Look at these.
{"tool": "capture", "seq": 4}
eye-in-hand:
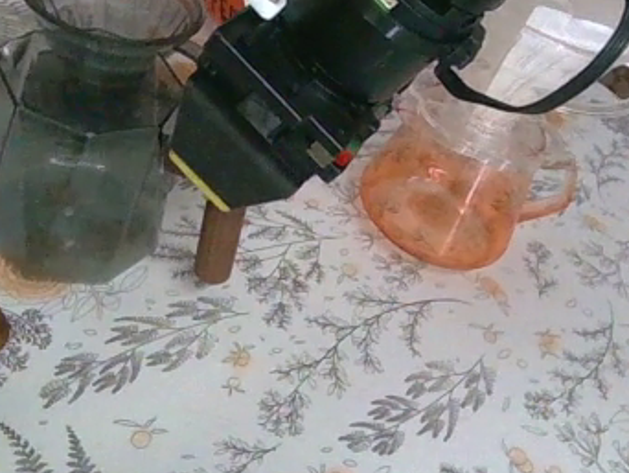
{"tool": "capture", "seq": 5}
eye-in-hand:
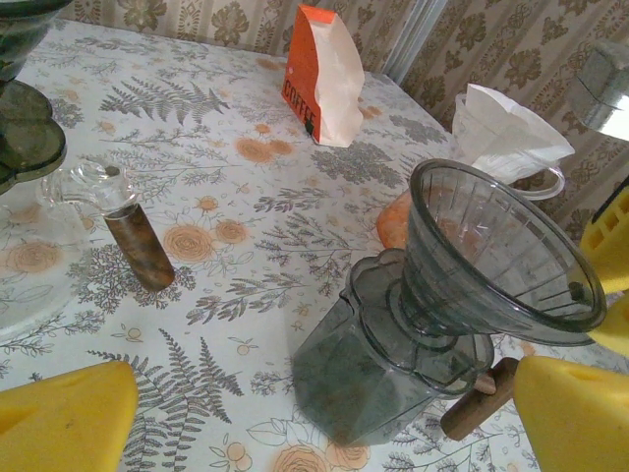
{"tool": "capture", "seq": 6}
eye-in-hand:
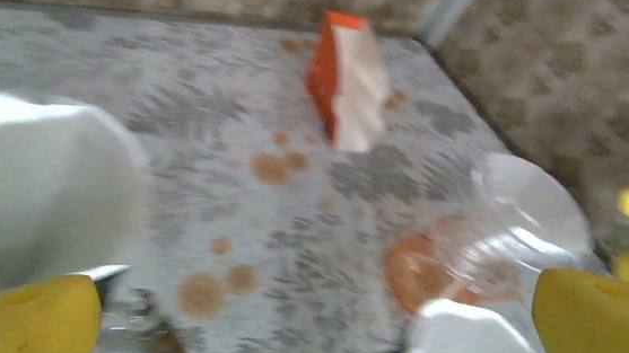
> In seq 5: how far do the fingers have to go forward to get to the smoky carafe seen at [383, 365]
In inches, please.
~3.1 inches
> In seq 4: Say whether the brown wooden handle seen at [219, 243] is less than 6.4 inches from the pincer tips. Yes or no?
no
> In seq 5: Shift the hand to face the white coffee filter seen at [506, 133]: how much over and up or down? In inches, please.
right by 5.6 inches, then up by 0.6 inches
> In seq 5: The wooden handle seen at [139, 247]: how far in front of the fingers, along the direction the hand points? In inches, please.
~4.9 inches
